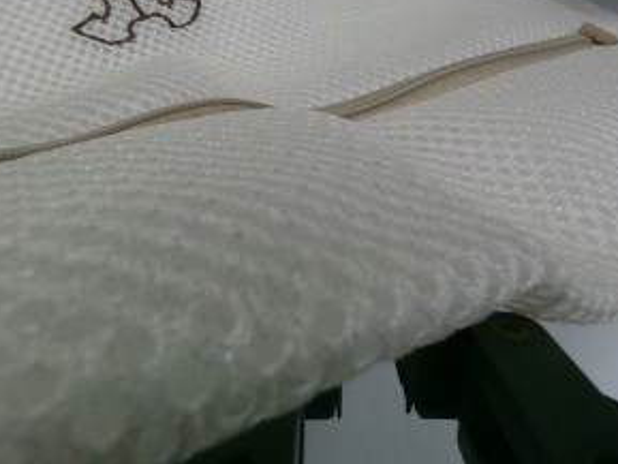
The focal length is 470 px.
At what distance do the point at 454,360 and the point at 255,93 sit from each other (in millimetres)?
101

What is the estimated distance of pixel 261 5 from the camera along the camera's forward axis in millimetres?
171

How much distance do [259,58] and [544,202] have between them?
109 millimetres

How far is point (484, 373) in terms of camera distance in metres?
0.067

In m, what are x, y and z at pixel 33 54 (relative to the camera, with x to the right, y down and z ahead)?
(-0.081, -0.052, 0.136)

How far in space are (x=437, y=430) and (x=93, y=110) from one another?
120 millimetres

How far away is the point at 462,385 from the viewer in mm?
75

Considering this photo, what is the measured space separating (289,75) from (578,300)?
0.373 ft

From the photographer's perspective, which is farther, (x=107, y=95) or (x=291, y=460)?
(x=107, y=95)

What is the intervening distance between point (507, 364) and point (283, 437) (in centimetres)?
3.3

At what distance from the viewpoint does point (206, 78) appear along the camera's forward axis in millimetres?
145

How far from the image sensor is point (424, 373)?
77 mm

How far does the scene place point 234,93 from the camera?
0.140 meters

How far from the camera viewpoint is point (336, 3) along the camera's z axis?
179 mm

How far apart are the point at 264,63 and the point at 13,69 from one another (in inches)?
2.98

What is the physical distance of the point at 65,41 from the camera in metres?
0.142

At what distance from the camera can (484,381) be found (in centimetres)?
6.7

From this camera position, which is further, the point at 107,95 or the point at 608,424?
the point at 107,95

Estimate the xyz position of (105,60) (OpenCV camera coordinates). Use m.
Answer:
(-0.064, -0.054, 0.145)

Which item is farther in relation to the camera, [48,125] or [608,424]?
[48,125]

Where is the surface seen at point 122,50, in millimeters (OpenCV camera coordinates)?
(-60, -59, 149)
